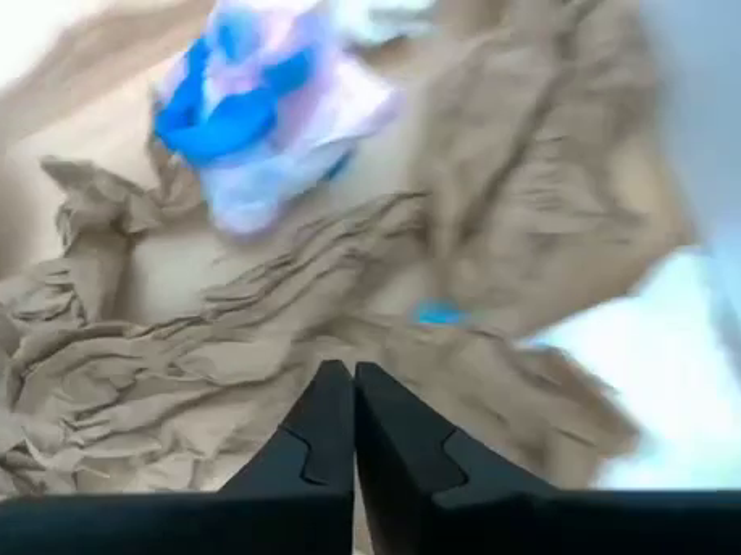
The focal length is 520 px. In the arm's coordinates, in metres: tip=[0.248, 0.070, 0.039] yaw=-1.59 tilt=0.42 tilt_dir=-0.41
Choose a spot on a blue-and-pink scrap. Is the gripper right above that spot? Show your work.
Blue-and-pink scrap: at (257, 97)
Where the gripper would land: (321, 369)
Offset right in the image ≈ -0.020 m
Offset up in the image ≈ 0.064 m
Image right, in the arm's axes = (cos(yaw), sin(yaw)) = (cos(-1.59), sin(-1.59)) = (-0.019, -1.000)
Image up, in the arm's axes = (-sin(yaw), cos(yaw)) = (1.000, -0.019)
Move = offset right × image right + offset up × image up = -0.020 × (-0.019, -1.000) + 0.064 × (1.000, -0.019) = (0.064, 0.019) m
New position = tip + move = (0.248, 0.070) + (0.064, 0.019) = (0.312, 0.089) m
Length of the move = √(0.064² + 0.019²) = 0.067 m
Lined up (within 0.02 m)? 0.067 ≥ 0.02, so no
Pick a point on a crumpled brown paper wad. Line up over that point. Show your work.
Crumpled brown paper wad: at (160, 346)
Where the gripper would land: (321, 369)
Offset right in the image ≈ -0.043 m
Offset up in the image ≈ 0.007 m
Image right, in the arm's axes = (cos(yaw), sin(yaw)) = (cos(-1.59), sin(-1.59)) = (-0.019, -1.000)
Image up, in the arm's axes = (-sin(yaw), cos(yaw)) = (1.000, -0.019)
Move = offset right × image right + offset up × image up = -0.043 × (-0.019, -1.000) + 0.007 × (1.000, -0.019) = (0.008, 0.043) m
New position = tip + move = (0.248, 0.070) + (0.008, 0.043) = (0.256, 0.113) m
Length of the move = √(0.008² + 0.043²) = 0.044 m
Lined up before the move (within 0.02 m)? 0.044 ≥ 0.02, so no
